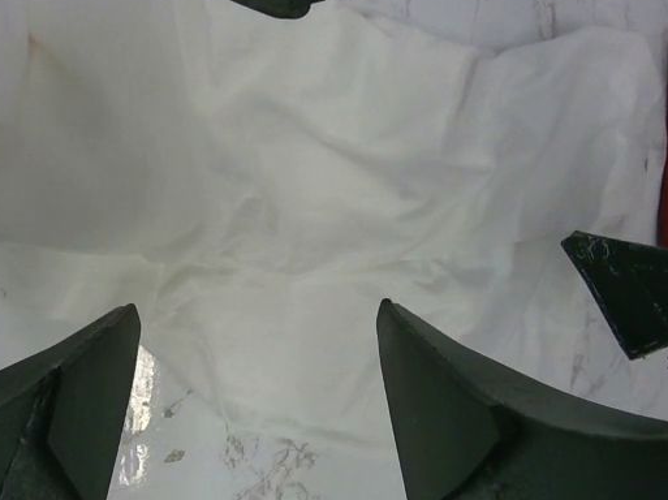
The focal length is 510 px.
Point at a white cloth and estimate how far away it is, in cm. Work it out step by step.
Location: (251, 176)
Opposite edges: (186, 383), (262, 16)
Size in the image = sqrt((262 - 186)^2 + (383 - 16)^2) = 375 px
Actual size: about 18.9 cm
Depth = focal length * actual size / size in the image = 510 * 18.9 / 375 = 25.7 cm
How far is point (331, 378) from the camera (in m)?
0.306
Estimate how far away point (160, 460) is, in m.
0.261
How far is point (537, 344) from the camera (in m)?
0.400
